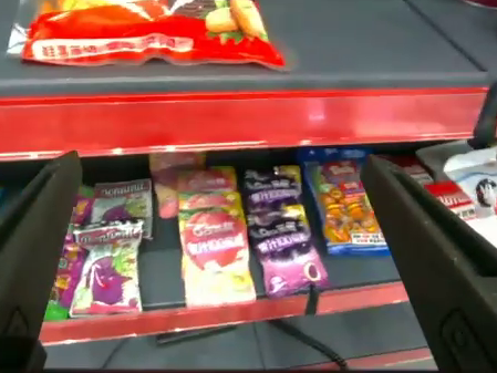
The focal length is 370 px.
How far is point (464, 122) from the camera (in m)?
0.281
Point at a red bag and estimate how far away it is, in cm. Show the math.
Position in the image: (183, 20)
Opposite edges: (36, 19), (262, 22)
Apparent span = sqrt((262 - 36)**2 + (22 - 19)**2) = 226 px
True span ~ 14.9 cm
Depth = focal length * true span / apparent span = 370 * 14.9 / 226 = 24.4 cm
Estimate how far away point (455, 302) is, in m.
0.082
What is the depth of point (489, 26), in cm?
33.2
